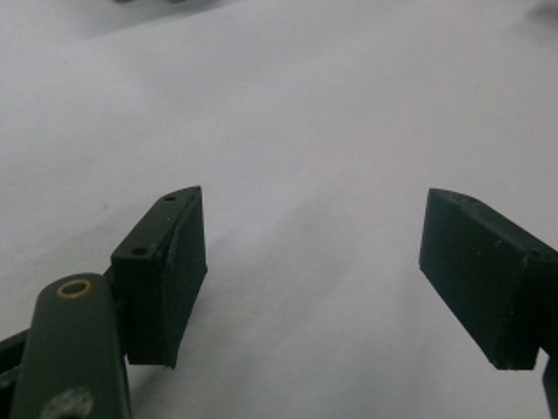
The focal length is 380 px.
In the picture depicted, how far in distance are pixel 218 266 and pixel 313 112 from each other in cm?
8.3

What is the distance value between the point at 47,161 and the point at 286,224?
0.266 ft

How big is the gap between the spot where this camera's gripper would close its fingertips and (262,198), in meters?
0.03

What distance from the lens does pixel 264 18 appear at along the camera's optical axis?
0.19m

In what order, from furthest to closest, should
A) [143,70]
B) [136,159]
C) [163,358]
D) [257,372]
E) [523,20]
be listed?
[523,20] > [143,70] > [136,159] > [257,372] > [163,358]

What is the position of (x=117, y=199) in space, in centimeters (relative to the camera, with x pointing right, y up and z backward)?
(-5.2, 0.3, -12.0)

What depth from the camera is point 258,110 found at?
0.516ft

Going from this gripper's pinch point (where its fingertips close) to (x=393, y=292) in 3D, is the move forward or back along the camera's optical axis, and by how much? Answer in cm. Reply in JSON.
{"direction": "forward", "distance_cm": 1.9}

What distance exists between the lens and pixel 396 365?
0.392 ft

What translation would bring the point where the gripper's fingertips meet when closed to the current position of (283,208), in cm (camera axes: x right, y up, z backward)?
(-0.8, 0.7, -2.4)

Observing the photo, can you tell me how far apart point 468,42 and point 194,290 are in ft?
0.78

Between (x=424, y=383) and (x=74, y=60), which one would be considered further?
(x=74, y=60)

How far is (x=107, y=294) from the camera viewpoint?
0.07 metres

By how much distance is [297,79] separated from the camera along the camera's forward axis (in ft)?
0.57

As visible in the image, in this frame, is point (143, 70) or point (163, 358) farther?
point (143, 70)

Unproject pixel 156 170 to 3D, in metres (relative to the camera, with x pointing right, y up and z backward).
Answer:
(-0.042, 0.014, -0.130)

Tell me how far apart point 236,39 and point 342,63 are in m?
0.05

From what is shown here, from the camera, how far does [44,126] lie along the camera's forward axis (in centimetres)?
12.6

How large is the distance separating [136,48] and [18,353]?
0.431ft

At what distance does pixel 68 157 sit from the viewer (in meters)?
0.12

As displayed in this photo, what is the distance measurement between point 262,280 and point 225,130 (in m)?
0.06

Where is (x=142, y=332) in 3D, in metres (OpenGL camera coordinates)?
(-0.026, -0.024, -0.072)

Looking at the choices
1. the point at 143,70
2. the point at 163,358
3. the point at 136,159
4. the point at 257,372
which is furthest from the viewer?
the point at 143,70

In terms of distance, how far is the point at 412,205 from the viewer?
0.15m

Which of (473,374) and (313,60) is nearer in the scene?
(473,374)

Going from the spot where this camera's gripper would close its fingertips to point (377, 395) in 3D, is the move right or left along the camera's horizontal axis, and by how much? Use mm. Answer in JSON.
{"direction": "right", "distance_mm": 20}

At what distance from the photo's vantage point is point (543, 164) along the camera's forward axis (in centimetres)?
19.5
